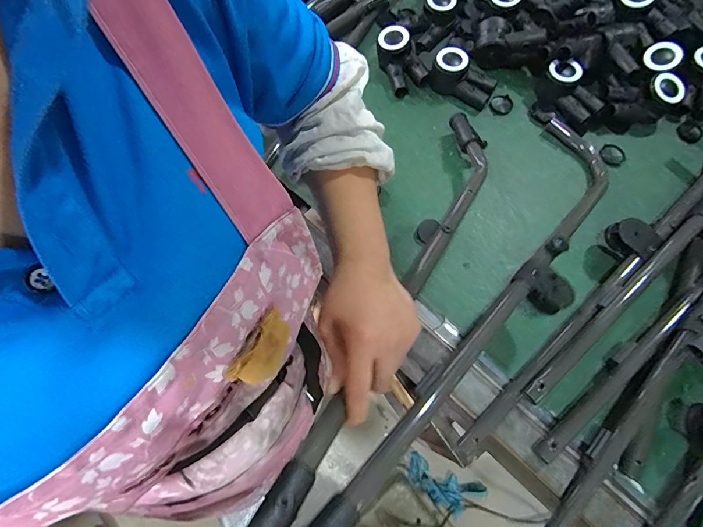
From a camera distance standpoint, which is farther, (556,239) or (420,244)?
(420,244)

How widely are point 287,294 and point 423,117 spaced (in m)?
0.47

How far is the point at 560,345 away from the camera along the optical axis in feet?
1.55

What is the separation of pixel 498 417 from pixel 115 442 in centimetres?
39.7

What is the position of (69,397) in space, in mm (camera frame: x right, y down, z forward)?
(-117, 56, 162)

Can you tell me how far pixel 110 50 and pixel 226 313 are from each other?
0.13 metres

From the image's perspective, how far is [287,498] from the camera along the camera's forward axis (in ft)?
0.86

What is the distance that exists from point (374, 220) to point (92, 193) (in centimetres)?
23.6

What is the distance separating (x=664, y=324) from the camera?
468 millimetres

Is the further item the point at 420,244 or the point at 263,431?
the point at 420,244

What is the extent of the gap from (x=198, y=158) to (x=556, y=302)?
377 mm

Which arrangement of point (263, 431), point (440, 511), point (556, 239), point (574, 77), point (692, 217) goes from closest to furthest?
point (263, 431)
point (556, 239)
point (692, 217)
point (574, 77)
point (440, 511)

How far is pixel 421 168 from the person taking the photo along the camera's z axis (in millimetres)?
591

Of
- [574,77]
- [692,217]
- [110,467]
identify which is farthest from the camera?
[574,77]

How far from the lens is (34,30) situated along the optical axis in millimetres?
135

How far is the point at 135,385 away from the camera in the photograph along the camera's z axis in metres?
0.18

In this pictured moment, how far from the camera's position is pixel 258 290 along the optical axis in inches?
8.72

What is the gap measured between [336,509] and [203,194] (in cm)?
22.7

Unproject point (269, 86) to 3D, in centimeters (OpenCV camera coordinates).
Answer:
(-5.9, -12.8, 28.2)

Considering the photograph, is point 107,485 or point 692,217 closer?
point 107,485

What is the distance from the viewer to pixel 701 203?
0.49 m

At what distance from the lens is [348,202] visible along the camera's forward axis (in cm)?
35.5

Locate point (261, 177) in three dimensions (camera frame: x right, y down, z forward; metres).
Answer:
(-0.050, -0.047, 0.213)
